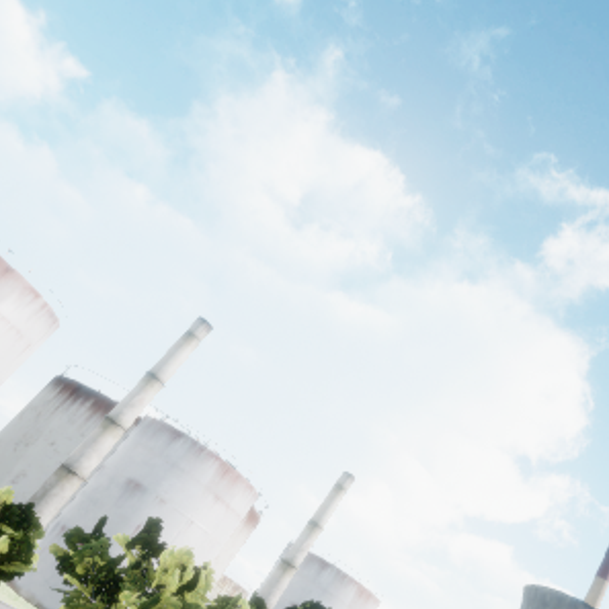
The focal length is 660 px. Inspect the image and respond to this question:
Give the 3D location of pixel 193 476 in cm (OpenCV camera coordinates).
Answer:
(-907, 1551, 5852)

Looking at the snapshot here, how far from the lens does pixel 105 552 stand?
26.0m

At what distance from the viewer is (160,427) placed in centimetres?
6117

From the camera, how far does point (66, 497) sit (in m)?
52.8

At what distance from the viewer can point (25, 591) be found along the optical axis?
5422cm

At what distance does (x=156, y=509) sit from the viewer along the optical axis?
5688cm

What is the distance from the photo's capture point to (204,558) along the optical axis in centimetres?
5906

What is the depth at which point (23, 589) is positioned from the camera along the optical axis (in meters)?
54.4

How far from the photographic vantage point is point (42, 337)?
172 feet

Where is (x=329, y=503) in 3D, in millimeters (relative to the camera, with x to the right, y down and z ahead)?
(3011, 21732, 68783)

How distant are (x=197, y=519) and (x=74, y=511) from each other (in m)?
9.99

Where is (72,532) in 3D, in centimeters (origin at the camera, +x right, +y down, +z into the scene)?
(-838, 880, 2585)

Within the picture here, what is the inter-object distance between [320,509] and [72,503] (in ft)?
77.3

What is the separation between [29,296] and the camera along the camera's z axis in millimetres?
49763
